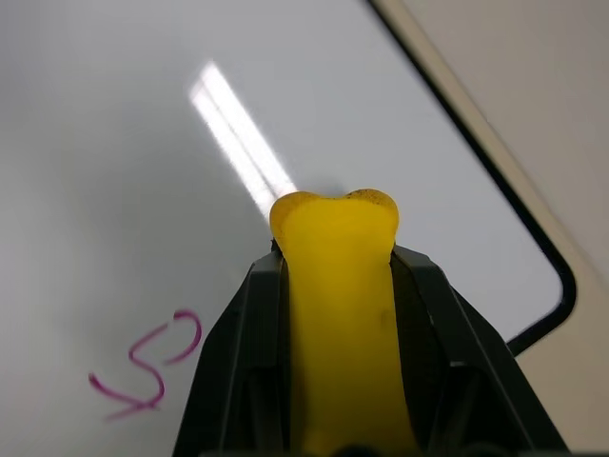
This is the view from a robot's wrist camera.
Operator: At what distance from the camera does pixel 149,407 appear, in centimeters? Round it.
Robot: 11 cm.
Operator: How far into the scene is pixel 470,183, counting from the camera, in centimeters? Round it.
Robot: 12 cm.
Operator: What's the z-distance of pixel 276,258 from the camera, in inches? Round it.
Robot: 4 in.
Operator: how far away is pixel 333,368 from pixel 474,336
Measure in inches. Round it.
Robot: 1 in.
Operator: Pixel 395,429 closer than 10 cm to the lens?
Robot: Yep.
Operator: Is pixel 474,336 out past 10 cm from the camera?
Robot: Nope.
